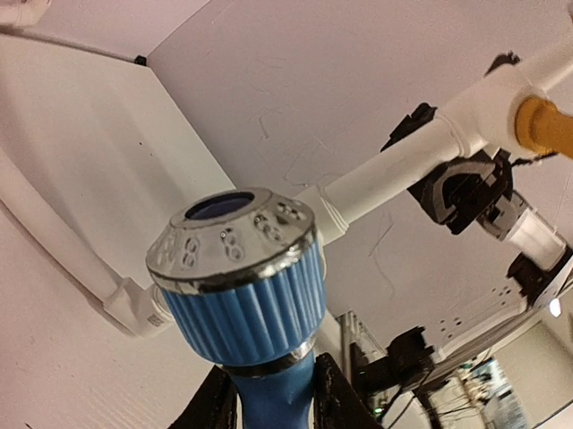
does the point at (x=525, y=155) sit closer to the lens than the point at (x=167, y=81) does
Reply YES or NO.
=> YES
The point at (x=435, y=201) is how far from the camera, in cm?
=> 18.5
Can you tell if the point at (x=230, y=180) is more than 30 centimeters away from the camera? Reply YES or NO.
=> YES
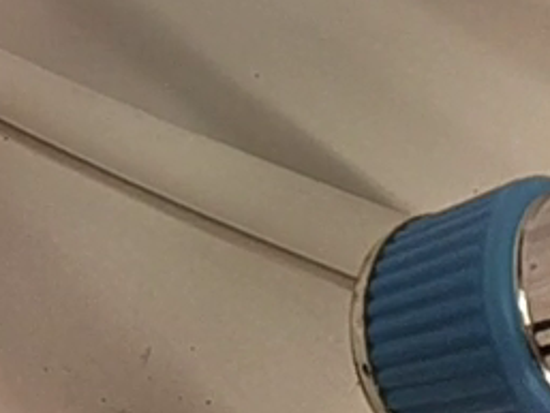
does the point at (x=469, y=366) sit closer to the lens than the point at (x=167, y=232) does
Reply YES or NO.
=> YES
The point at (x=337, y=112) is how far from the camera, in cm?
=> 31.3
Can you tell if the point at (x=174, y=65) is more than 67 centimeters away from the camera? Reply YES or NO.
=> NO
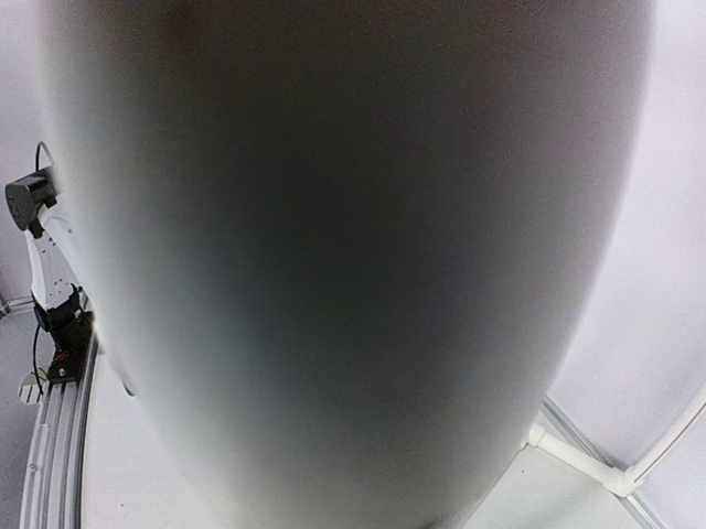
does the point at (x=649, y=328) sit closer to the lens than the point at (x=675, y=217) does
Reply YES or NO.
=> NO
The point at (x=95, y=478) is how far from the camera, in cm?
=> 39.3
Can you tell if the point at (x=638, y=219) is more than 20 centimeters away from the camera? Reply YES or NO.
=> YES
